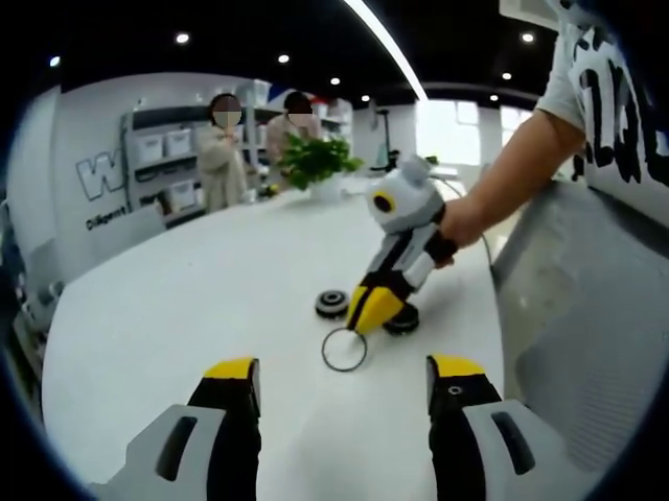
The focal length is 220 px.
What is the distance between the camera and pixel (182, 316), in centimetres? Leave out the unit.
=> 26.3
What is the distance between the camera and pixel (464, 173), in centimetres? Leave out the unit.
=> 399.1
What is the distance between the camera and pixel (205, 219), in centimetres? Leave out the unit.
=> 91.0
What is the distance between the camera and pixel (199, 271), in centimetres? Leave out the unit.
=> 39.7
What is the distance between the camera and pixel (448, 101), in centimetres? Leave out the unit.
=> 359.3
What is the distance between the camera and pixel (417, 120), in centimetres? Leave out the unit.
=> 406.1
